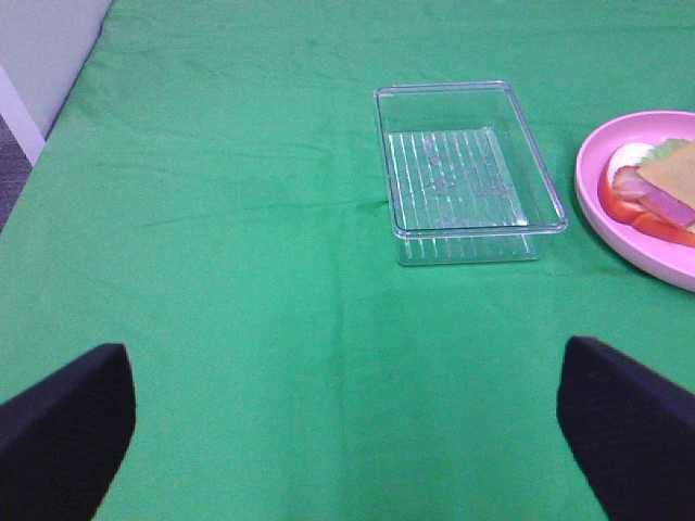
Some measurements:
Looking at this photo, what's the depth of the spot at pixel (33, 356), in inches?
15 in
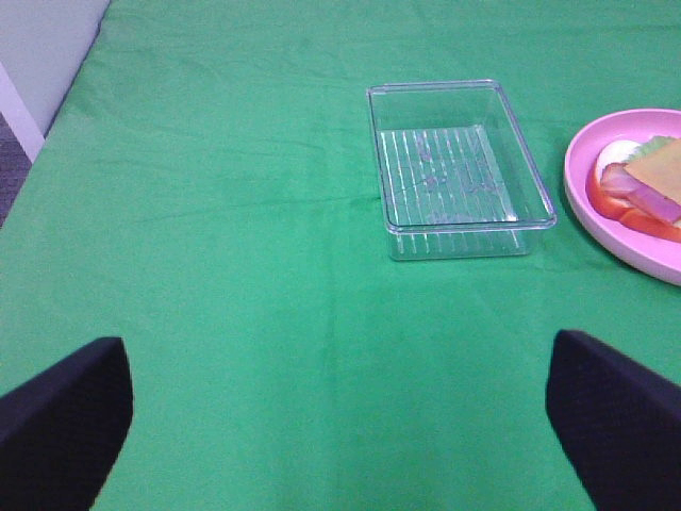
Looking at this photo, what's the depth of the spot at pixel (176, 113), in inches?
23 in
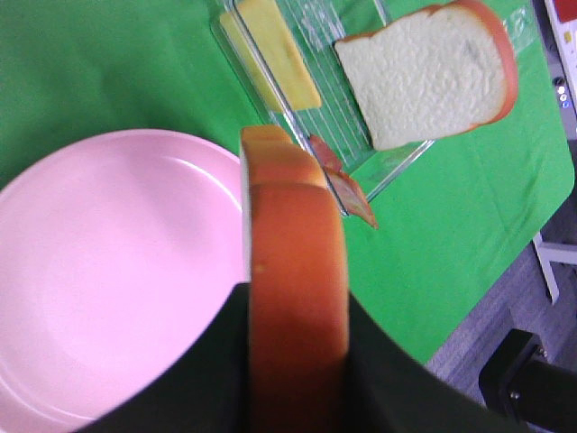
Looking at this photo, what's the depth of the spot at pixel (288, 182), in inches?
4 in
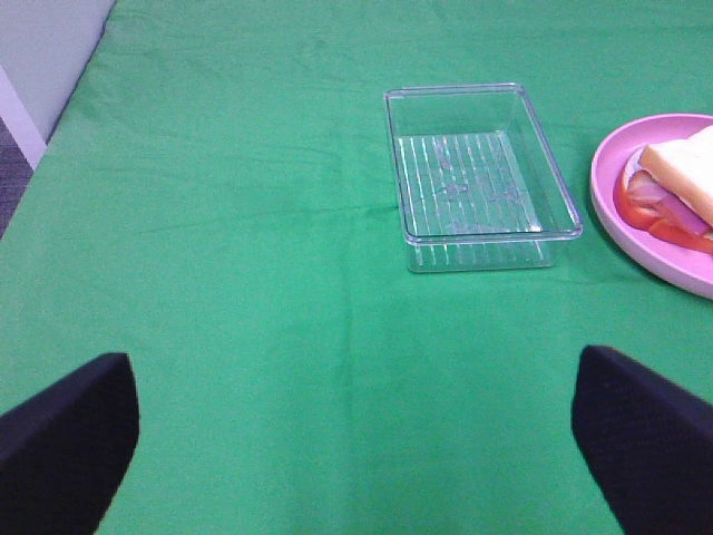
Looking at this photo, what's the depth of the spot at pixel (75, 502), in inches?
4 in
